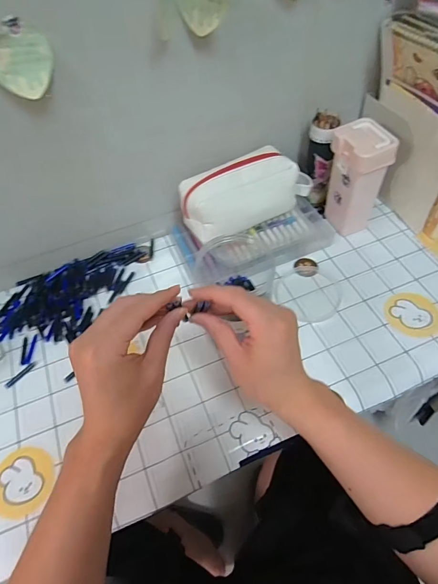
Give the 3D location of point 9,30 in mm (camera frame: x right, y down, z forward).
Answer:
(-224, -280, 403)

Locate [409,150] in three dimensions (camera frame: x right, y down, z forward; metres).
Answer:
(0.313, -0.233, 0.619)

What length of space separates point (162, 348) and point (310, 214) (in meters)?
0.455

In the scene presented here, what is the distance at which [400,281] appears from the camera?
62.1cm

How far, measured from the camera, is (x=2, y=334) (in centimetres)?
59.5

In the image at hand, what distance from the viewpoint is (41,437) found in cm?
50.3

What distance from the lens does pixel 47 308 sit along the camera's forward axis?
602mm

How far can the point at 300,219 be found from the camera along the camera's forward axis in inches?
25.31

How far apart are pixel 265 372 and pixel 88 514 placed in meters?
0.186

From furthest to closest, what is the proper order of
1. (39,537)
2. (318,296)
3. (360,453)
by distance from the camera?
(318,296)
(360,453)
(39,537)

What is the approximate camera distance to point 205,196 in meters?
0.565

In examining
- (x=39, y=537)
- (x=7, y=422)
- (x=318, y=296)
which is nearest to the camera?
(x=39, y=537)

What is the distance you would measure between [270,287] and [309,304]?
0.224 feet

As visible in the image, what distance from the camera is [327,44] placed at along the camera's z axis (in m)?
0.604

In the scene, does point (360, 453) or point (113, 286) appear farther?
point (113, 286)

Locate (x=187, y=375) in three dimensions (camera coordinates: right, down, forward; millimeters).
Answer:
(-45, 119, 541)

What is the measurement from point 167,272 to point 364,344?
1.110ft

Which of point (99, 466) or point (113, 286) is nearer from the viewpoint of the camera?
point (99, 466)

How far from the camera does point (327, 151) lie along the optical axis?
627mm

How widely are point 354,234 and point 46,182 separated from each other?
0.554 meters

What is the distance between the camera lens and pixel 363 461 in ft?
1.140

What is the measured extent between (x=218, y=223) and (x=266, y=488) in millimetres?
532
